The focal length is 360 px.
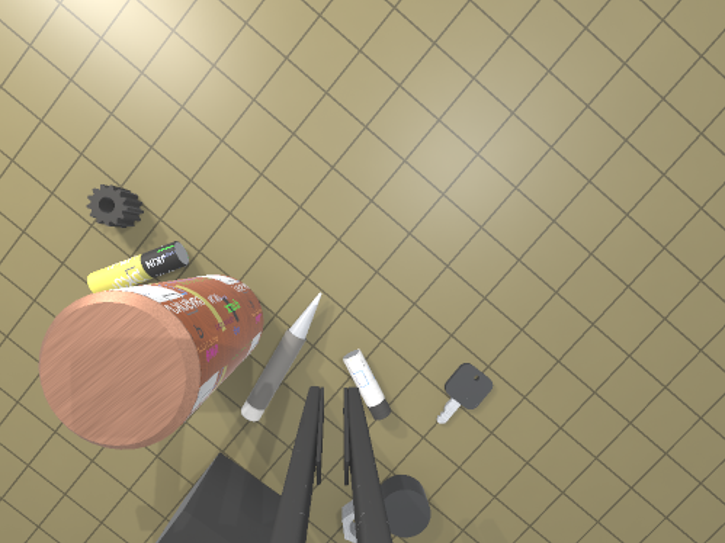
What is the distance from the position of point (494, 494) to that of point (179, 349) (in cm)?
25.9

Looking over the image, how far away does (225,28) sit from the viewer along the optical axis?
246mm

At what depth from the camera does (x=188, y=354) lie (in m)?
0.135

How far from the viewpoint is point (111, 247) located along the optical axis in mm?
247

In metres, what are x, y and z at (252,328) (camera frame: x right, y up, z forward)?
(-0.070, -0.037, 0.219)

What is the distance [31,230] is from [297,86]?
21.7 cm

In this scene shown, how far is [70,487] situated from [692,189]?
0.503 metres

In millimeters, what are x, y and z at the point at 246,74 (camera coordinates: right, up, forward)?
(-82, 135, 248)

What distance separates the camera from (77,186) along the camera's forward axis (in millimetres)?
244

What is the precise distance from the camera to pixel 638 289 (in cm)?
26.9

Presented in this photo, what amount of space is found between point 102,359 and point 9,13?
0.276 m

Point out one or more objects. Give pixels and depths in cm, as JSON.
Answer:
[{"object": "key", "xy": [465, 389], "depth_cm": 26.2}, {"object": "marker", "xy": [279, 365], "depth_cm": 24.2}, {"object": "battery", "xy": [366, 385], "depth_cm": 24.7}, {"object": "cap", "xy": [406, 505], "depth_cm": 24.9}, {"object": "block", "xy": [217, 540], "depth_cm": 19.8}, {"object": "gear", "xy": [122, 211], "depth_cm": 22.8}]

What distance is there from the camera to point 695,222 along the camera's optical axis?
0.269m

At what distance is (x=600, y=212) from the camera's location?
0.265m

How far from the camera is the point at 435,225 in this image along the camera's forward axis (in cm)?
25.9
